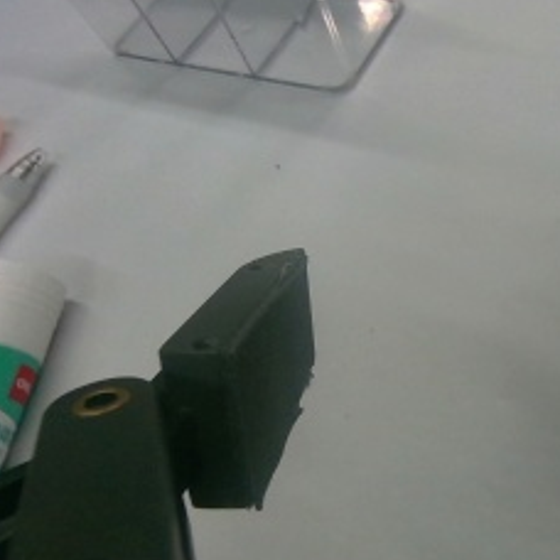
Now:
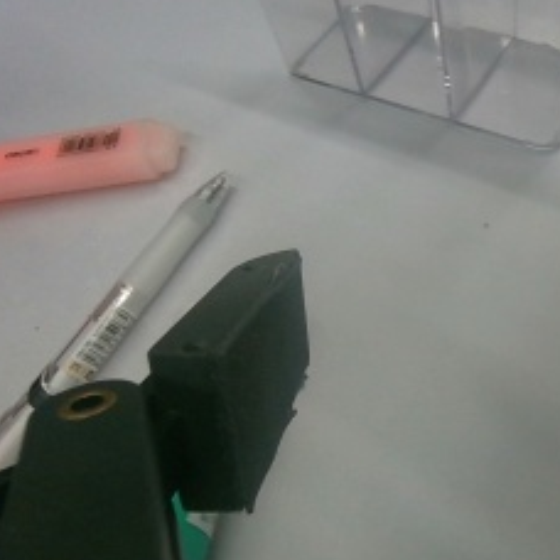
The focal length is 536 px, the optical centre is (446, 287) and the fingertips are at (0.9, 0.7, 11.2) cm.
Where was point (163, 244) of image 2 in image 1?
out of view
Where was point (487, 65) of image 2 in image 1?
[289, 23]
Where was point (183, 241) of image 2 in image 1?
out of view
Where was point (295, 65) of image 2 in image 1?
[116, 44]
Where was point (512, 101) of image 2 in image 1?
[309, 52]
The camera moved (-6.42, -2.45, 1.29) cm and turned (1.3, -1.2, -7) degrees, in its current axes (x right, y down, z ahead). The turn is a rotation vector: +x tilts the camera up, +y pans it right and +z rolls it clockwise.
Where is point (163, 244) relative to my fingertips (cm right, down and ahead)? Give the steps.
In image 1: out of view, so can't triangulate
Depth by eye ≈ 18.0 cm
Right of the camera = (x - centre x) × depth / focal length = (163 - 446) × 18.0 / 536 = -9.5 cm
Down from the camera = (y - centre y) × depth / focal length = (244 - 287) × 18.0 / 536 = -1.4 cm
From the fingertips = (right, down, depth) - fingertips = (-9.5, -1.4, 18.0) - (0.9, 0.7, 11.2) = (-10.4, -2.1, 6.8) cm
If I closed now, would that point be between the fingertips? no
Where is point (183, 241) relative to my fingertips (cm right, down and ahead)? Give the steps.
In image 1: out of view, so can't triangulate
Depth by eye ≈ 18.4 cm
Right of the camera = (x - centre x) × depth / focal length = (183 - 446) × 18.4 / 536 = -9.0 cm
Down from the camera = (y - centre y) × depth / focal length = (241 - 287) × 18.4 / 536 = -1.6 cm
From the fingertips = (right, down, depth) - fingertips = (-9.0, -1.6, 18.4) - (0.9, 0.7, 11.2) = (-9.9, -2.3, 7.2) cm
If I closed now, would that point be between the fingertips? no
